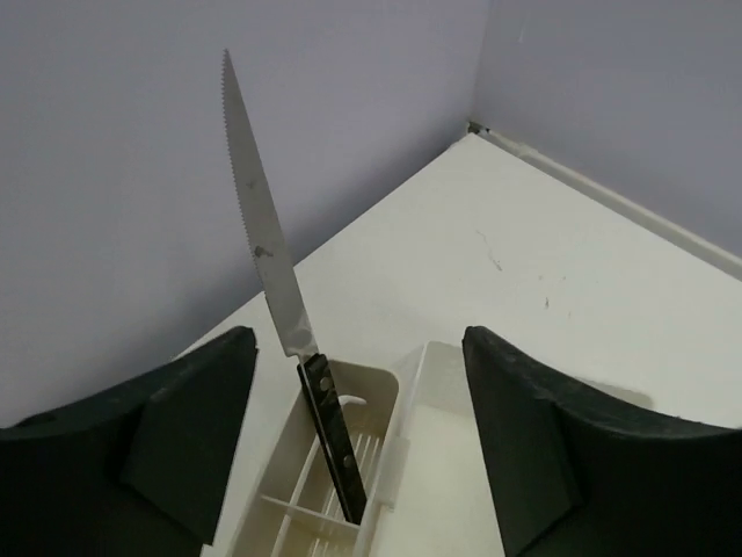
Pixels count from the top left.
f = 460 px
Could you work out how far sideways the hand must move to line up with the black-handled metal knife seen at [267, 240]?
3.2 cm left.
Give me the depth of the black-handled metal knife.
16.1 cm.
